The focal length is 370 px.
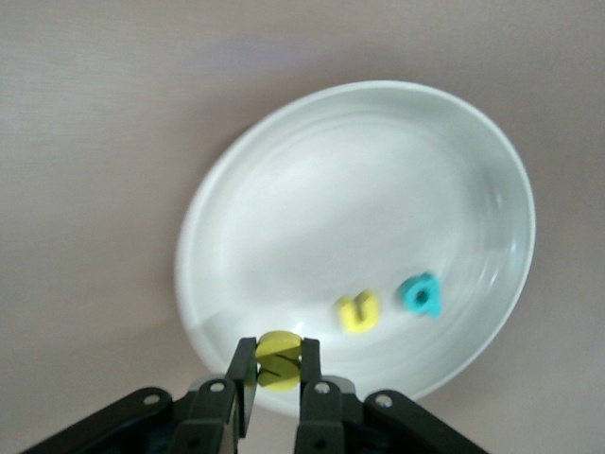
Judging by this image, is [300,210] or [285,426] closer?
[300,210]

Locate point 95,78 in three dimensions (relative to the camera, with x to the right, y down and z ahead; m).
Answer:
(-0.098, -0.071, 0.170)

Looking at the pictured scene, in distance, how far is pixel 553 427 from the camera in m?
0.312

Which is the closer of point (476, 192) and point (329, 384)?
point (329, 384)

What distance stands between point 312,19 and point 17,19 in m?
0.130

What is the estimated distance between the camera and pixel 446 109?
0.180 meters

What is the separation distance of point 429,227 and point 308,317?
92 millimetres

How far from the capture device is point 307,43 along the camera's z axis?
0.593 feet

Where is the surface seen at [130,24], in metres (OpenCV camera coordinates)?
(-0.079, -0.093, 0.165)

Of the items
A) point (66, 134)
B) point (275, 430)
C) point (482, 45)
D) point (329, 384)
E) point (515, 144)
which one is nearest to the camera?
point (329, 384)

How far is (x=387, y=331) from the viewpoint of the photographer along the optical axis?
240 mm

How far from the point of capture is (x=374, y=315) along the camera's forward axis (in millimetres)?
229

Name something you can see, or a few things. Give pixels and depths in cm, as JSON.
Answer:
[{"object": "beige plate", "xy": [359, 236], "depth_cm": 21.5}]

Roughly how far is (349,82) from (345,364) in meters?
0.173

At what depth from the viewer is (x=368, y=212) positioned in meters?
0.211

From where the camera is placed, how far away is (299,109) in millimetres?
170

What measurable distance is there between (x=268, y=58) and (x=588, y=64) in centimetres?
18.4

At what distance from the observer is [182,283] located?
0.608 feet
